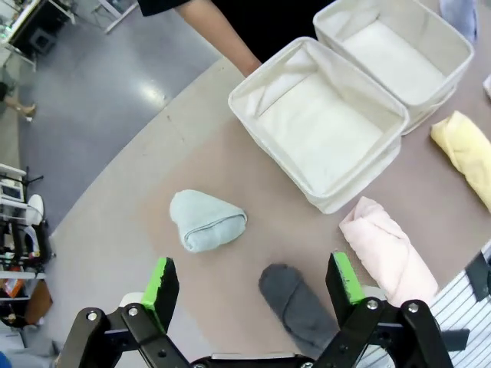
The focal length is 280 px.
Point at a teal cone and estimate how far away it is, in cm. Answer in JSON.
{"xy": [208, 221], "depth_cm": 50.2}
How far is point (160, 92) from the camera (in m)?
2.009
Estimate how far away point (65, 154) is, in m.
2.365
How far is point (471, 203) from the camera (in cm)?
42.5
